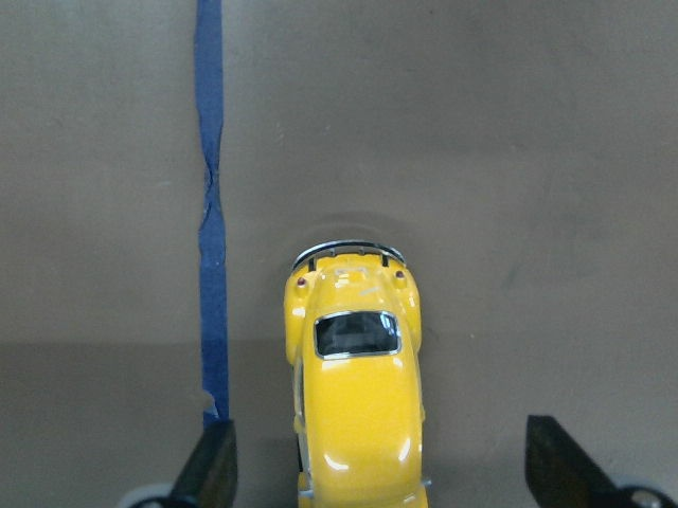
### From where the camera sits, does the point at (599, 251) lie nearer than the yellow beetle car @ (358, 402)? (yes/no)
no

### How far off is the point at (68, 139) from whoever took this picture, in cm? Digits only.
17.8

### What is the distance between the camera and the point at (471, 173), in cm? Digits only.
18.6

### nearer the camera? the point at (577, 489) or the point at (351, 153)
point at (577, 489)

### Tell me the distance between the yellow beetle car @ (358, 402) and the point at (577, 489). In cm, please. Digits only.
6.2

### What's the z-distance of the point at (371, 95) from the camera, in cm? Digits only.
18.1

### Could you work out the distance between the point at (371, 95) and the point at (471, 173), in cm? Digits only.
4.7

